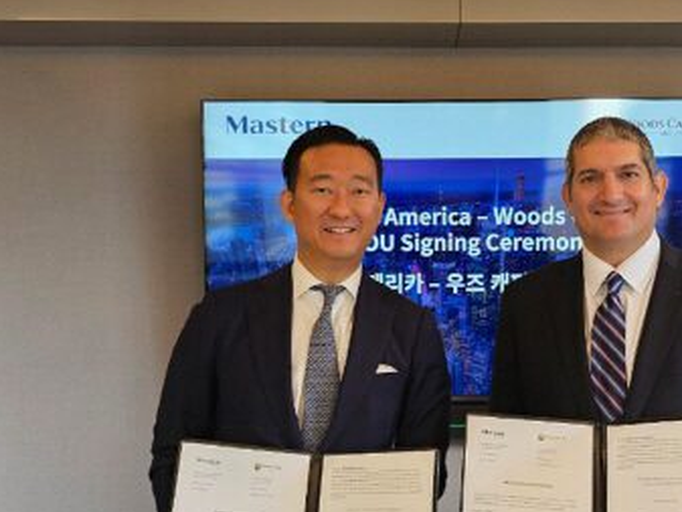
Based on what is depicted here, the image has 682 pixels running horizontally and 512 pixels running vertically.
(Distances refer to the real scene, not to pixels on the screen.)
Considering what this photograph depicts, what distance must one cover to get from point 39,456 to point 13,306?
51cm

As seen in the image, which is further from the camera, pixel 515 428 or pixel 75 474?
pixel 75 474

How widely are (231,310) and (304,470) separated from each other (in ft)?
1.37

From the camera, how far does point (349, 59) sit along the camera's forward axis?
3.53 m

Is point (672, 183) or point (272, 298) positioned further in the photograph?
point (672, 183)

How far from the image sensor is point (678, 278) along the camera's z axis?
2025 millimetres

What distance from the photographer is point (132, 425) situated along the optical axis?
358 cm

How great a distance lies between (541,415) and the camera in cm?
207

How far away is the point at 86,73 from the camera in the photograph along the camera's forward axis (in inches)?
142

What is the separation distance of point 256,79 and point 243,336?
5.07 feet

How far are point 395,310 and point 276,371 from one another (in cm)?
29

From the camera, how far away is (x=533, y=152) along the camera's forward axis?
332 cm

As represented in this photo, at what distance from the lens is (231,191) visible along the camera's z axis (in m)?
3.40

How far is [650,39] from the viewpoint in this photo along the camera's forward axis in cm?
337

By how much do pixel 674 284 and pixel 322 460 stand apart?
30.7 inches

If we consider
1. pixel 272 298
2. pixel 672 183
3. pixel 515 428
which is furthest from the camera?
pixel 672 183

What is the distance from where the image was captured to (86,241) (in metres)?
3.60

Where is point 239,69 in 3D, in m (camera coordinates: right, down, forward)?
(-0.34, -0.63, 3.57)

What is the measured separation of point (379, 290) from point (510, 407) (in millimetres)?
385

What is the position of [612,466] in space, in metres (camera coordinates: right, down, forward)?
(0.50, 0.39, 1.86)

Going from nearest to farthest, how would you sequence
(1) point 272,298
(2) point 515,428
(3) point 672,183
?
(2) point 515,428 → (1) point 272,298 → (3) point 672,183

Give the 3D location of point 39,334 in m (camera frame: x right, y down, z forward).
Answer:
(-1.01, 0.27, 3.60)

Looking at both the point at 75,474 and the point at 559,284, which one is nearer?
the point at 559,284
